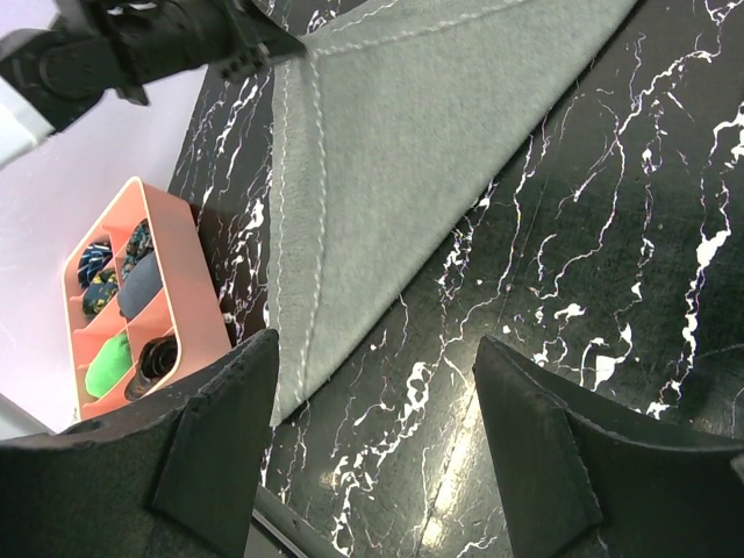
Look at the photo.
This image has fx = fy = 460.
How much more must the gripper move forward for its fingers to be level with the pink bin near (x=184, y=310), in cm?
Around 24.1 centimeters to go.

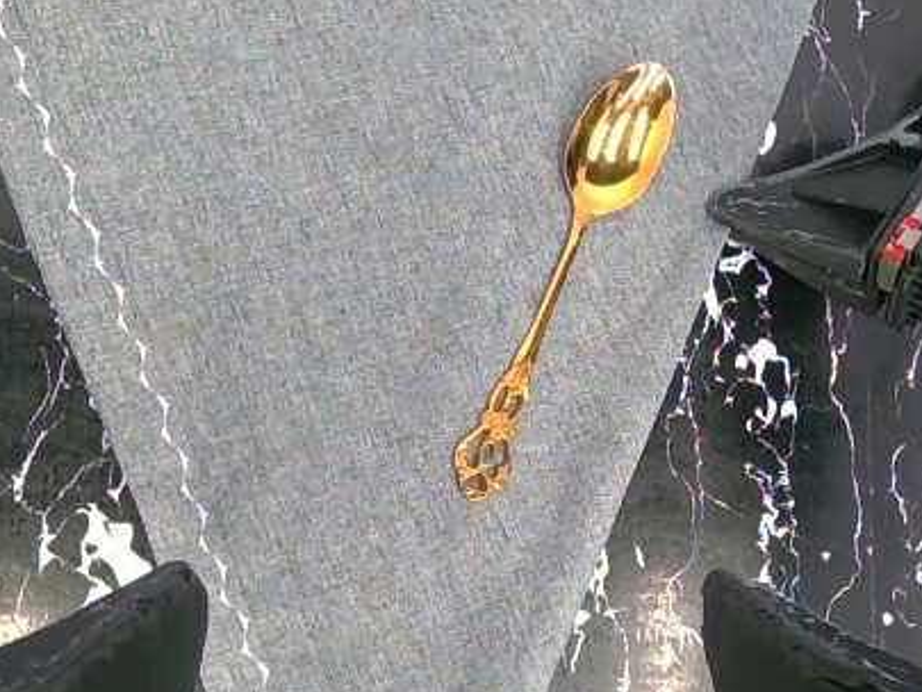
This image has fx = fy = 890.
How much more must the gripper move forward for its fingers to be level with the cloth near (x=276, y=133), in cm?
Around 25.4 centimeters to go.

